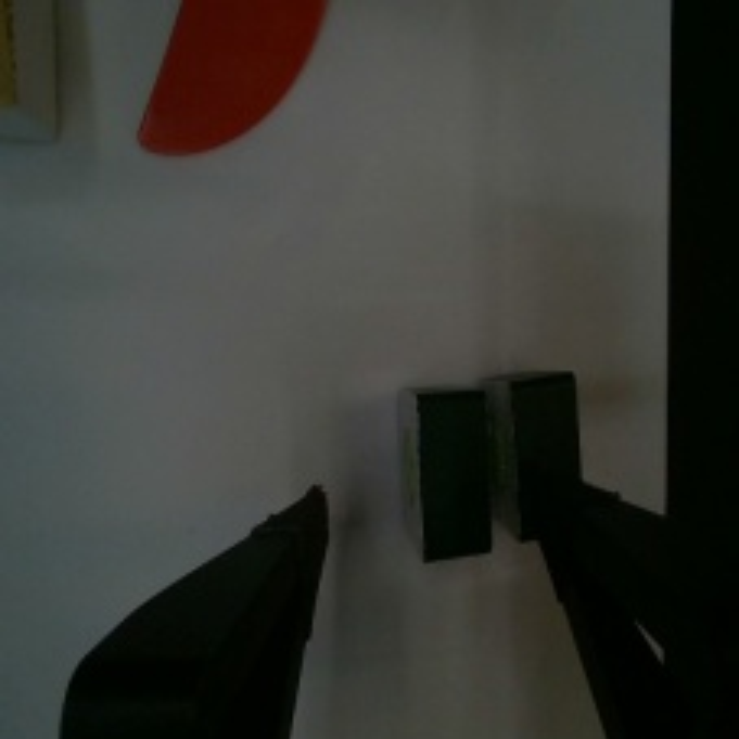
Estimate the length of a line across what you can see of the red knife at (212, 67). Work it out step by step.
Physical size ~ 3.7 cm
Endpoints: (166, 52), (286, 92)
Size in pixels = sqrt((286 - 166)**2 + (92 - 52)**2) = 126 px
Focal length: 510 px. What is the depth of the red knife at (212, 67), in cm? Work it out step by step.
Distance from the camera = focal length * physical size / size in pixels = 510 * 3.7 / 126 = 15.0 cm
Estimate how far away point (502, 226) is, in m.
0.178
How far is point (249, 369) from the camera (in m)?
0.169
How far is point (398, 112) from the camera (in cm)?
17.0
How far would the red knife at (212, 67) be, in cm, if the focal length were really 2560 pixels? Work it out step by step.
Distance from the camera = focal length * physical size / size in pixels = 2560 * 3.7 / 126 = 75.2 cm
